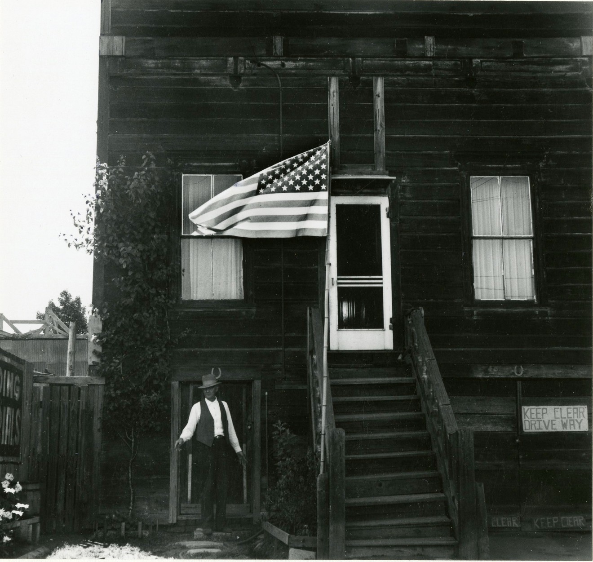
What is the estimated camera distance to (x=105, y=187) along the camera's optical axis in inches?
373

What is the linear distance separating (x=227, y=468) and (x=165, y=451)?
2.90 feet

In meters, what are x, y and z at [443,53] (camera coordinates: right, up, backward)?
(2.19, 3.38, -10.25)

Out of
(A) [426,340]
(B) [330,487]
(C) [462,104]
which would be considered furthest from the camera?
(C) [462,104]

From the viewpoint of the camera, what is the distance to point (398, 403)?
28.5 feet

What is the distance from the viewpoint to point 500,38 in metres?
10.3

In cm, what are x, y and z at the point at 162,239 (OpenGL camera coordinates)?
(-185, 57, -955)

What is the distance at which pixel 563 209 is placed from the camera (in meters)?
10.1

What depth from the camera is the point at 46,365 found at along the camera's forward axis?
837 inches

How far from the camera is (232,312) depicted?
9586 millimetres

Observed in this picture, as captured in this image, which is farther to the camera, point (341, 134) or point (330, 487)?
point (341, 134)

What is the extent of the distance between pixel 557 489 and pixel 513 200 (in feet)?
13.6

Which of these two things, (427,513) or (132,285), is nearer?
(427,513)

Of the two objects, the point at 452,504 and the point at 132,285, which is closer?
the point at 452,504

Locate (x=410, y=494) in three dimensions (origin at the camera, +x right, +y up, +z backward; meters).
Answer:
(1.26, -2.37, -7.64)

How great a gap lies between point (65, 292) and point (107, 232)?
28.3m

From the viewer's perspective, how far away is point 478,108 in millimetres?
10180

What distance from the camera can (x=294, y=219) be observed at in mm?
8461

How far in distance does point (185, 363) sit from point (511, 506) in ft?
16.0

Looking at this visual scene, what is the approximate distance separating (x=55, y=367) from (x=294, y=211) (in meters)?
15.3

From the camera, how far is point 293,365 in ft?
31.3

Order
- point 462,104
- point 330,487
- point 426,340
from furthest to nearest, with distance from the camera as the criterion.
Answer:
point 462,104 > point 426,340 > point 330,487

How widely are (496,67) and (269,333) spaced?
520 centimetres
